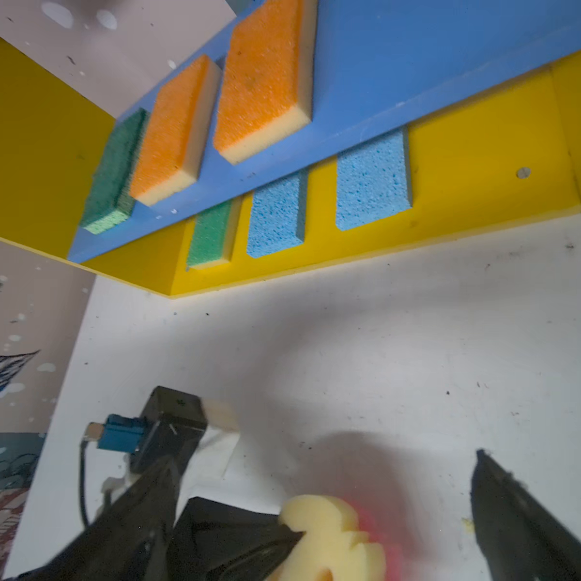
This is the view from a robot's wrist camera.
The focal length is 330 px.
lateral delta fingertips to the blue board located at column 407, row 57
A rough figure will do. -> Looks like 0.05 m right.
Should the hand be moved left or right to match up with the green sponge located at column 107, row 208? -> I'm going with left.
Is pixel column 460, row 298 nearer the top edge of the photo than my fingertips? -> Yes.
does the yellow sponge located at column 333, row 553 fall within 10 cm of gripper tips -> no
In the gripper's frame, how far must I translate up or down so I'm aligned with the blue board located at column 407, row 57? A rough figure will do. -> The up/down offset of the blue board located at column 407, row 57 from the tool axis, in the gripper frame, is 0.11 m up.
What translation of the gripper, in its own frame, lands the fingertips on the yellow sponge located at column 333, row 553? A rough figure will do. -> It's 0.01 m right, 0.13 m down and 0.04 m forward in the gripper's frame.
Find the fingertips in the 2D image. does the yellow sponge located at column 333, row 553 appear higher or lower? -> In the 2D image, the yellow sponge located at column 333, row 553 appears lower than the fingertips.
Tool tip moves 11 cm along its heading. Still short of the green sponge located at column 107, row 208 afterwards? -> yes
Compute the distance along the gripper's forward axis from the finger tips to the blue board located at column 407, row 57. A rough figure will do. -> 0.14 m or so.
